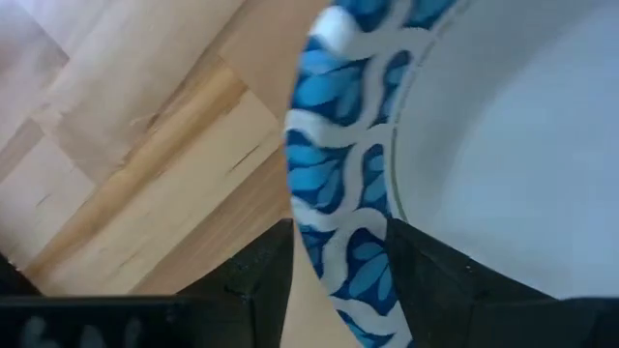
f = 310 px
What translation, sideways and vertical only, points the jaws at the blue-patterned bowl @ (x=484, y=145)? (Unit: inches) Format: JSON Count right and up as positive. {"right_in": 2.0, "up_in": 1.1}
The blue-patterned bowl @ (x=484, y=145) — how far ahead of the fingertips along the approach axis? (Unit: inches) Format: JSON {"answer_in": 0.4}
